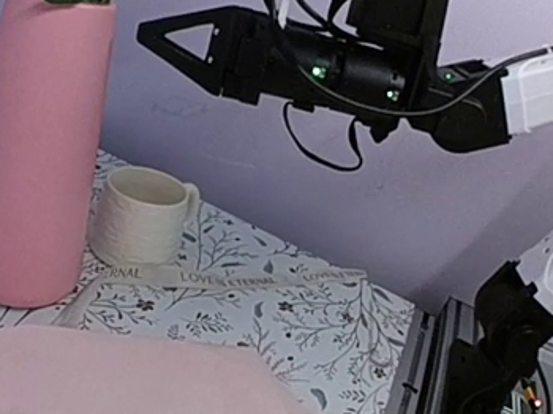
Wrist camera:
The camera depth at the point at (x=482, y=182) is 27.2 inches.
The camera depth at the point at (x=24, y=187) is 15.3 inches.
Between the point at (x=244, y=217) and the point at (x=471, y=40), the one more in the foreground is the point at (x=471, y=40).
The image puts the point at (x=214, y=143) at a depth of 32.0 inches.
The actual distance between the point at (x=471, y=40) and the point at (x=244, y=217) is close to 16.6 inches.
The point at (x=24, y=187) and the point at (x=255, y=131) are 17.3 inches apart.
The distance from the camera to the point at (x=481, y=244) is 28.2 inches.
